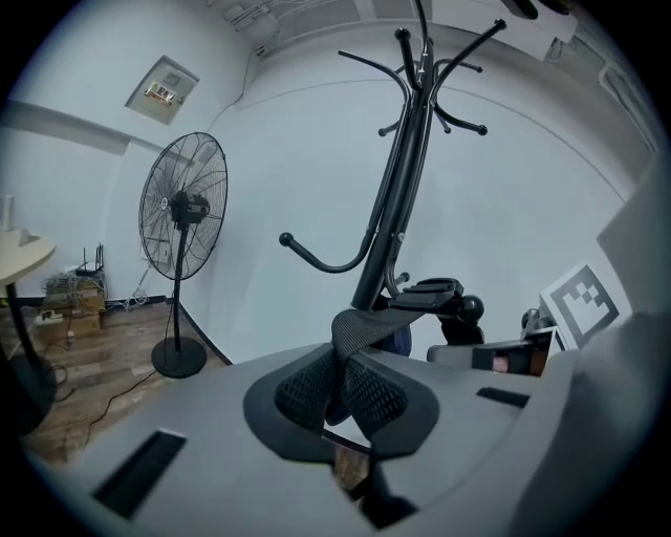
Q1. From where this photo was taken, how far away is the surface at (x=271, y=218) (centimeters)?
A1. 84.0 cm or so.

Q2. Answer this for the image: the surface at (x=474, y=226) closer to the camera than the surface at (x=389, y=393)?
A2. No.

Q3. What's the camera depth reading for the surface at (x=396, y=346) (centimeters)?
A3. Maybe 22.7 cm.

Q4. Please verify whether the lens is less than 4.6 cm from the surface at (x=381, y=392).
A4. No.

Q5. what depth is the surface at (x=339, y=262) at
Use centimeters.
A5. 68.9 cm from the camera.

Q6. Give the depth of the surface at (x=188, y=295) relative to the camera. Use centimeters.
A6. 124.5 cm.

